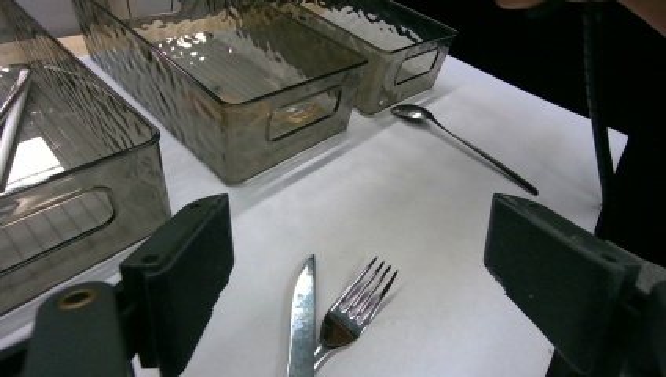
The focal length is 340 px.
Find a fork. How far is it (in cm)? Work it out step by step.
Pixel: (352, 311)
Edges: (334, 303), (364, 327)
Span in pixels = sqrt((364 - 334)**2 + (327 - 303)**2) = 38 px
Physical span ~ 2.4 cm
Depth = focal length * physical span / span in pixels = 340 * 2.4 / 38 = 21.5 cm
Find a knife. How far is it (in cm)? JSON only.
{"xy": [302, 324], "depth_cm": 20.3}
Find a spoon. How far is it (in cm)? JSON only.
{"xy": [412, 113], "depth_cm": 39.6}
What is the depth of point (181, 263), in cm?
6.9
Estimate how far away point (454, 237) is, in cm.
27.9
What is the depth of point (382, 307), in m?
0.223
